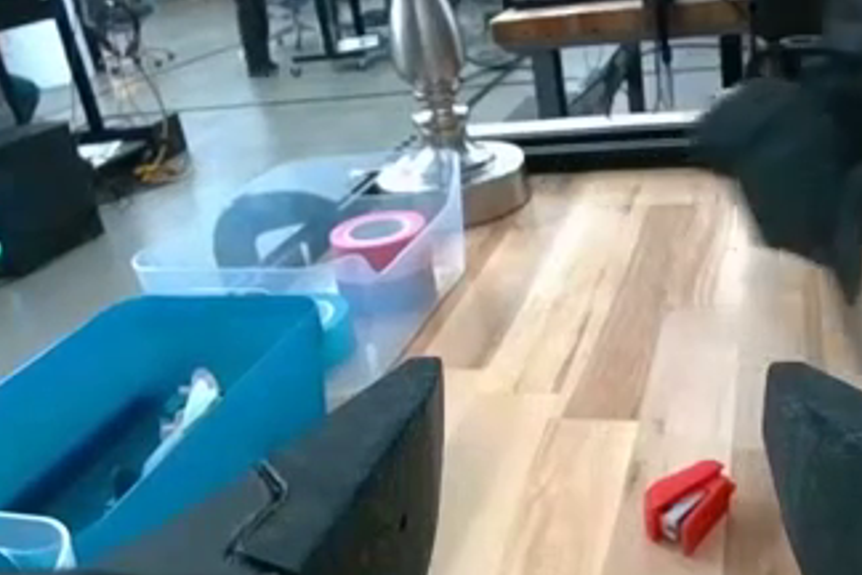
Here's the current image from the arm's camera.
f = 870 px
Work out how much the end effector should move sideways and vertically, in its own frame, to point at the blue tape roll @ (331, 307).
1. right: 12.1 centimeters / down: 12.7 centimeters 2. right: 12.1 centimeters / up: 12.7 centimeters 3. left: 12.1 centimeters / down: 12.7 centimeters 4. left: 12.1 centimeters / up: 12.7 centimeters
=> 3
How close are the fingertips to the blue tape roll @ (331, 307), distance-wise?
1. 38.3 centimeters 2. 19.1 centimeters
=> 1
